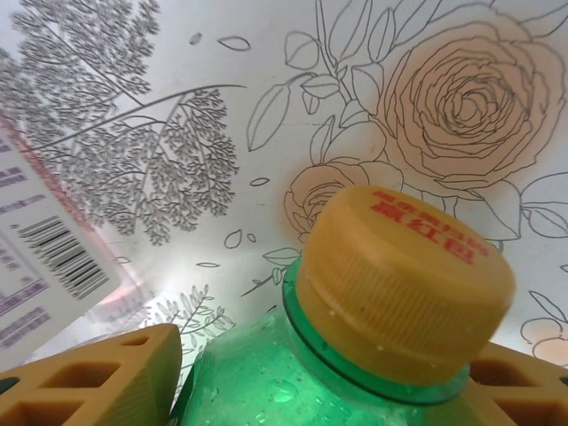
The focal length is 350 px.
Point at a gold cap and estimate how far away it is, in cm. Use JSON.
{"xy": [405, 290], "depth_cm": 5.0}
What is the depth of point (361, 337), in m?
0.053
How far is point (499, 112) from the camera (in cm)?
7.9
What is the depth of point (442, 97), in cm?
8.1
